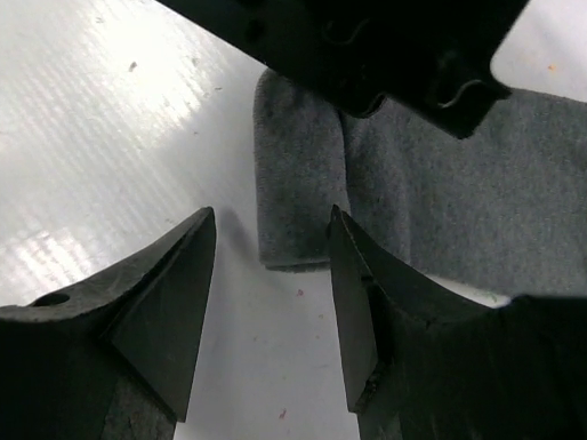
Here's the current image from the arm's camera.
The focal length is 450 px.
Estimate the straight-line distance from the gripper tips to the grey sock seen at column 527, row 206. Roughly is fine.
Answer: around 5 inches
